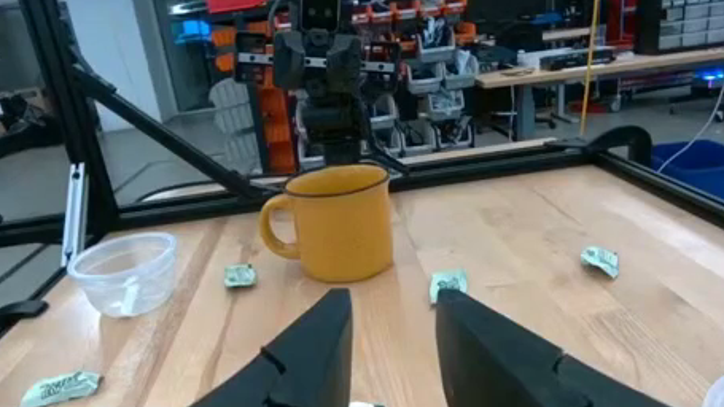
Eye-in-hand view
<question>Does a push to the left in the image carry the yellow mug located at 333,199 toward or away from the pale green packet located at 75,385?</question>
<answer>toward</answer>
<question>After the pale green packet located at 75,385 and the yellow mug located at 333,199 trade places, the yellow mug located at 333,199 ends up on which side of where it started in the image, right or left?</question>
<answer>left</answer>
